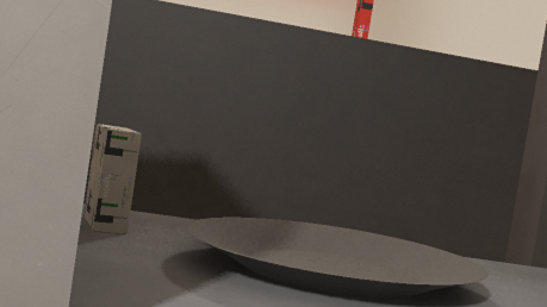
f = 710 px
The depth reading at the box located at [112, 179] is 61 cm.
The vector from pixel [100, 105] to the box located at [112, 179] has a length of 42 cm.
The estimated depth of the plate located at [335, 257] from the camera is 62 cm.
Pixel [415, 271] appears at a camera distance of 60 cm.
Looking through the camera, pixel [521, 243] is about 152 cm away.
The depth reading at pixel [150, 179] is 101 cm.
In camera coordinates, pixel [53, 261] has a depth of 32 cm.
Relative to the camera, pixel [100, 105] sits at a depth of 101 cm.
